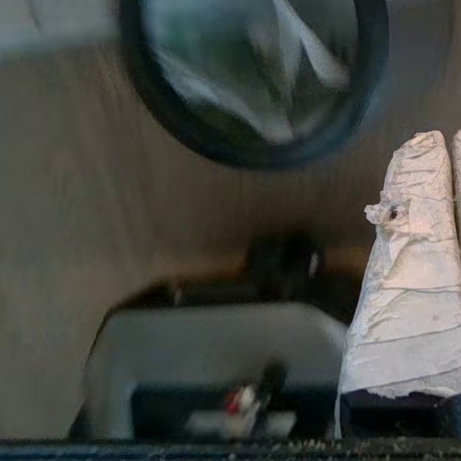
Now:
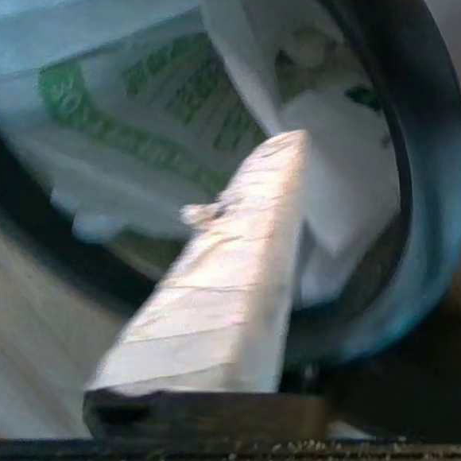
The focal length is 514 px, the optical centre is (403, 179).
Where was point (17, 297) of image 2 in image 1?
[12, 328]
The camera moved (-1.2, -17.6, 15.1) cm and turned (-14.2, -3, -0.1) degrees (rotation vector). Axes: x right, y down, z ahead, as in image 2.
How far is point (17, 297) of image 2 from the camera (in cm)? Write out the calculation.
Match in image 1: (12, 328)
Lens distortion: small
Corrected for the turn = (12, 328) rotated by (14.2, 3, 0.1) degrees = (66, 193)
Disparity in y = 193 - 297 = -104 px
Pixels from centre = 193 - 179 = 14 px
Depth = (focal length * move down - pixels from centre * move ahead) / disparity = (514 * (-17.6) - 14 * 15.1) / (-104) = (-9046.4 - 211.4) / (-104) = -9257.8 / (-104) = 89.0 cm
